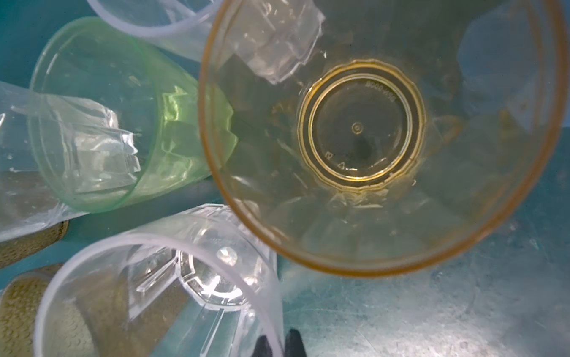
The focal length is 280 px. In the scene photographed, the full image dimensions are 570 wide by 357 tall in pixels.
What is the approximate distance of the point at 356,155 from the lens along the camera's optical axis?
15.5 cm

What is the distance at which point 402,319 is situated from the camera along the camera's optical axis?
0.156m

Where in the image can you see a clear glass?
(164, 318)

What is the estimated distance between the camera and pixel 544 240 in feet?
0.451

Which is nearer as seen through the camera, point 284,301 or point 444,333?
point 444,333

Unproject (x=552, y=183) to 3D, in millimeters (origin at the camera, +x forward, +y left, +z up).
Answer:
(136, -121, -3)

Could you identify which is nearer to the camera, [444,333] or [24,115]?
[24,115]

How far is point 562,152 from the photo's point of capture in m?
0.135

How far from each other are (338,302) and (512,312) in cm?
8.2

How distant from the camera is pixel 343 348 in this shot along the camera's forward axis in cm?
16.5

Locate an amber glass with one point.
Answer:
[383,129]

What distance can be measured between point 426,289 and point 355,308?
3.8cm

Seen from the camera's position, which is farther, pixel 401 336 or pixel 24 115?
pixel 401 336

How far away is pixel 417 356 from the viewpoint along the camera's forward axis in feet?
0.506

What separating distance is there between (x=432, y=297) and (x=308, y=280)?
6.6cm

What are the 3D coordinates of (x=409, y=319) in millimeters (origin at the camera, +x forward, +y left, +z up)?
(155, -66, -71)

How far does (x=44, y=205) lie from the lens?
0.143 metres

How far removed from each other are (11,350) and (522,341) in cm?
24.3

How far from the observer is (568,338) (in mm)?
136
